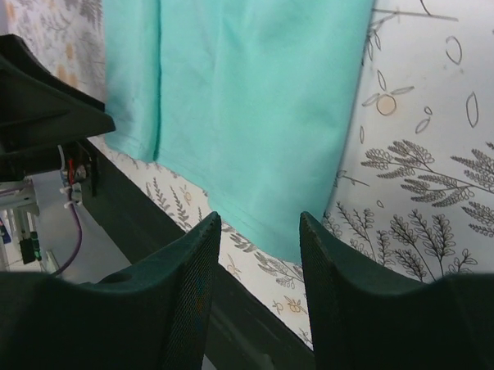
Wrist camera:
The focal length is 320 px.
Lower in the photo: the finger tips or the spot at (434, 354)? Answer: the spot at (434, 354)
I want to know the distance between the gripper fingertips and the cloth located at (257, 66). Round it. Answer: 10 cm
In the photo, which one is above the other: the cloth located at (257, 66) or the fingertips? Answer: the cloth located at (257, 66)
